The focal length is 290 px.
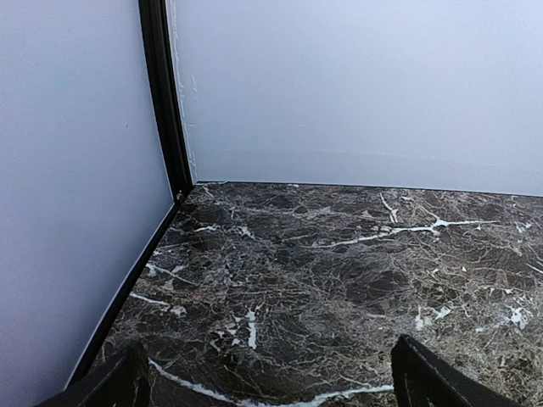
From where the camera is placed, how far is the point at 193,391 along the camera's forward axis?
7.28 inches

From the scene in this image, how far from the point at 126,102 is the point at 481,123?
533mm

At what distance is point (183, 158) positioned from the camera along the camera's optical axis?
0.474m

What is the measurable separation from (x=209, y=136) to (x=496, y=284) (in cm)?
45.3

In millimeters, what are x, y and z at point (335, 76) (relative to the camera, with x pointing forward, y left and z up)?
(378, -101, 181)

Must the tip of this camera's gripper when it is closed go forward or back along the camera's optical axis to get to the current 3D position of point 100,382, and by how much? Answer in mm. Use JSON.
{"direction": "back", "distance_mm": 31}

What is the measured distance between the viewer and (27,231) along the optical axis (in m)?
0.193

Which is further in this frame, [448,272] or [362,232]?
[362,232]

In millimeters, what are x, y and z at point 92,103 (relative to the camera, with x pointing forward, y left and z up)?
(276, 195, 114)

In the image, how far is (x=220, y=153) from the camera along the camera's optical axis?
0.472 m

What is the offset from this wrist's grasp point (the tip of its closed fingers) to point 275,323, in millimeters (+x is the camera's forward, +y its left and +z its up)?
(145, -7, -49)

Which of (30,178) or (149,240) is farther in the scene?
(149,240)

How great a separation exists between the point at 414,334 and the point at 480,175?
0.354 metres

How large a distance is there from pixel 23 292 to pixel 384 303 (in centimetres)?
32.4

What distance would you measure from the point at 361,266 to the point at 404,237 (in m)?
0.077

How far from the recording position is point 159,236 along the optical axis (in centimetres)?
40.8

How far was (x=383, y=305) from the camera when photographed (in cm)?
24.2

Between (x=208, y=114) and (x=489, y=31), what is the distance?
0.464 meters

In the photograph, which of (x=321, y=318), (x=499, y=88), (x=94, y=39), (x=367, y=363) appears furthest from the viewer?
(x=499, y=88)

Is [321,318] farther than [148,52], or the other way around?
[148,52]

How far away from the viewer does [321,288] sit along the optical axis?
10.52 inches

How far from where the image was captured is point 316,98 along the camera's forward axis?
1.310 feet

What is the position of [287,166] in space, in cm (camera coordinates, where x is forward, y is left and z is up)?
(46.5, -3.6, 6.1)

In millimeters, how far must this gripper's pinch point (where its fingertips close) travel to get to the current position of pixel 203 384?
137

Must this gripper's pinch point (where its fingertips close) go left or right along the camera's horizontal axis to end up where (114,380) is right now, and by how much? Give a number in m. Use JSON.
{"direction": "left", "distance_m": 0.047}

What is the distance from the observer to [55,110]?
0.222 metres

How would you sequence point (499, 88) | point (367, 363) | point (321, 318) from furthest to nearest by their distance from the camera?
point (499, 88) > point (321, 318) > point (367, 363)
